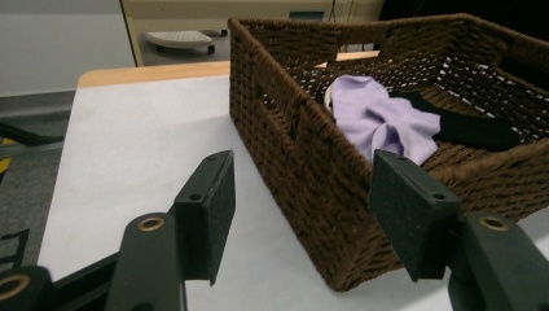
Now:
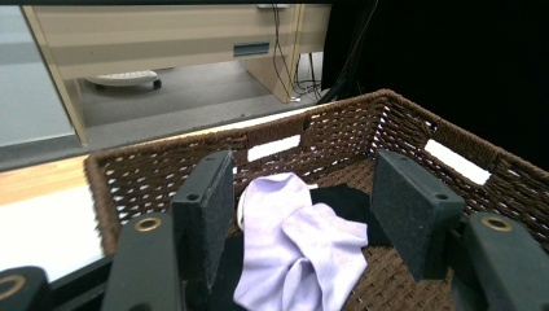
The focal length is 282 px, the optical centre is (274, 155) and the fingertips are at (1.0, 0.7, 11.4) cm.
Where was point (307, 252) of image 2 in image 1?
[390, 122]
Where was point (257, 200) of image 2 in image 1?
[342, 92]
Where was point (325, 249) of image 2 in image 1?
[404, 126]
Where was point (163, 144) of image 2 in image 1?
[281, 21]
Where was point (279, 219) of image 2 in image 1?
[362, 105]
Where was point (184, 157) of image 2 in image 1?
[292, 39]
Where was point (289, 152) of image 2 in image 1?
[370, 60]
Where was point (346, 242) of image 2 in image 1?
[421, 126]
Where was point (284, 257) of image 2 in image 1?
[370, 125]
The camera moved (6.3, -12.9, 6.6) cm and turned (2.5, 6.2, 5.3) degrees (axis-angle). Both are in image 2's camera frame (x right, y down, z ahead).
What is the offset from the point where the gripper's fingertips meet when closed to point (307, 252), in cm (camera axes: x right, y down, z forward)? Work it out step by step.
Match in image 1: (390, 122)
Lens distortion: small
Without the rotation = (390, 122) rotated by (-2.5, -6.2, -5.3) degrees = (353, 127)
Disparity in y = 127 - 252 = -125 px
Pixels from centre = 127 - 155 = -28 px
Depth = (focal length * move down - pixels from centre * move ahead) / disparity = (282 * (-12.9) - (-28) * 6.6) / (-125) = (-3637.8 - (-184.8)) / (-125) = -3453 / (-125) = 27.6 cm
Right of the camera = (x - centre x) * depth / focal length = (307 - 274) * 27.6 / 282 = 3.2 cm
Down from the camera = (y - centre y) * depth / focal length = (252 - 155) * 27.6 / 282 = 9.5 cm
Offset = (right, down, depth) - fingertips = (3.2, 9.5, 27.6) - (1.0, 0.7, 11.4) = (2.2, 8.8, 16.2) cm
Would the fingertips close on that exact spot? no
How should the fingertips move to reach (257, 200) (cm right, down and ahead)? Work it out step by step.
Match in image 1: (342, 92)
Lens distortion: small
Without the rotation = (342, 92) rotated by (-2.5, -6.2, -5.3) degrees = (305, 101)
Disparity in y = 101 - 200 = -99 px
Pixels from centre = 101 - 155 = -54 px
Depth = (focal length * move down - pixels from centre * move ahead) / disparity = (282 * (-12.9) - (-54) * 6.6) / (-99) = (-3637.8 - (-356.4)) / (-99) = -3281.4 / (-99) = 33.1 cm
Right of the camera = (x - centre x) * depth / focal length = (257 - 274) * 33.1 / 282 = -2.0 cm
Down from the camera = (y - centre y) * depth / focal length = (200 - 155) * 33.1 / 282 = 5.3 cm
Offset = (right, down, depth) - fingertips = (-2.0, 5.3, 33.1) - (1.0, 0.7, 11.4) = (-3.0, 4.6, 21.7) cm
Would the fingertips close on that exact spot? no
